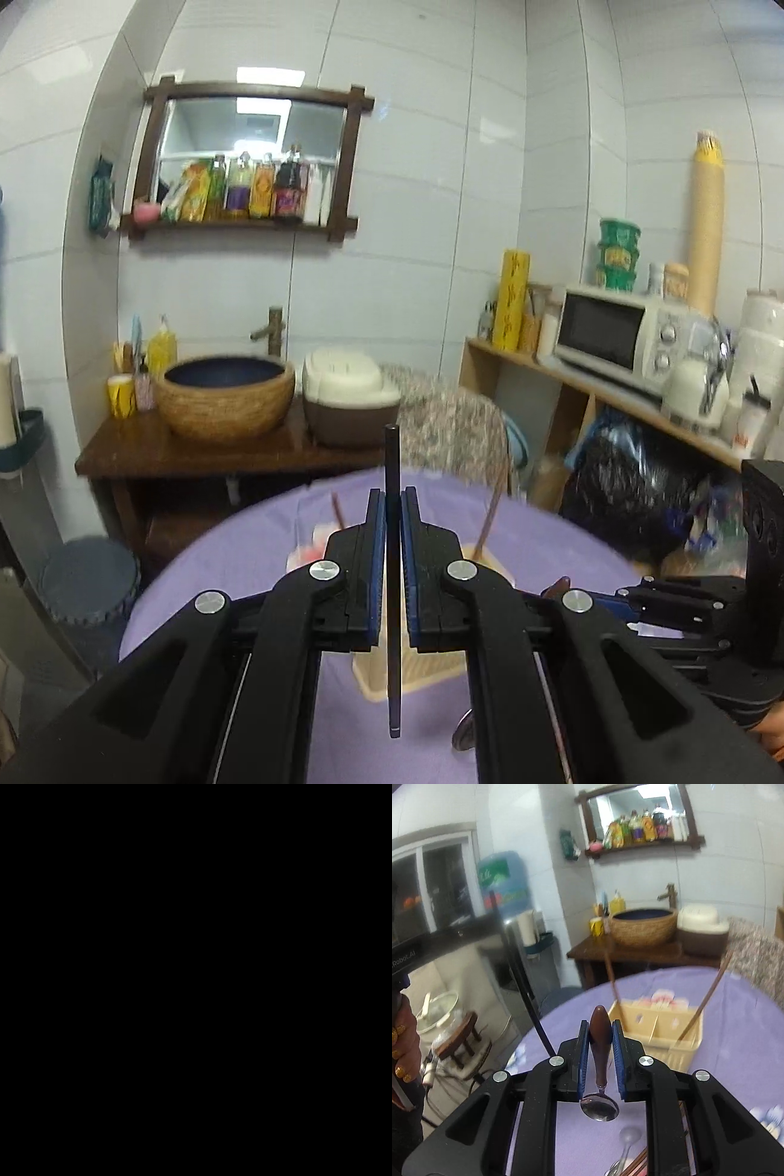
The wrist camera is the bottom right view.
I'm trying to figure out if point (619, 839) or point (677, 955) is closer to the camera. Which? point (677, 955)
Pick the nearer of point (555, 977) and point (453, 982). point (453, 982)
Which has the larger distance to the camera, point (700, 903) or point (727, 934)? point (700, 903)
